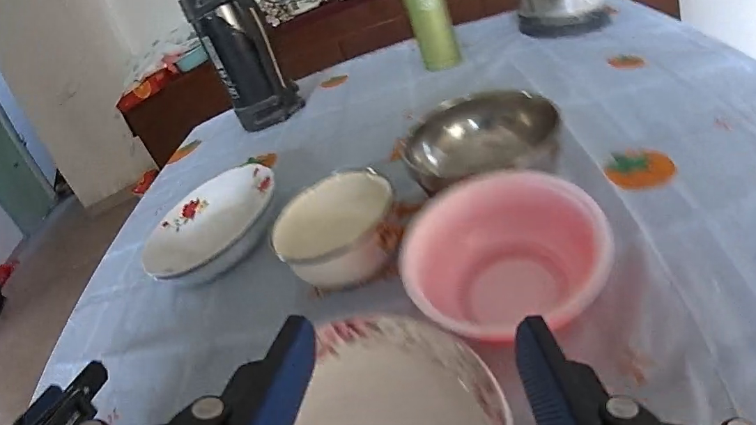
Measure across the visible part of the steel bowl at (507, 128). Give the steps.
True span ≈ 12.6 cm
Edges: (402, 153), (560, 123)
Span in the image = √((560 - 402)² + (153 - 123)²) = 161 px
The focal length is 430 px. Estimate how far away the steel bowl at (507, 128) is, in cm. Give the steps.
Distance from the camera = focal length × true span / span in the image = 430 × 12.6 / 161 = 33.7 cm
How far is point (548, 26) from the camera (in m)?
0.594
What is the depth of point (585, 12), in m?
0.569
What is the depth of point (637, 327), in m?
0.216
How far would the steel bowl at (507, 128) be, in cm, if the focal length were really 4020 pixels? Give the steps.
Distance from the camera = focal length × true span / span in the image = 4020 × 12.6 / 161 = 314.6 cm
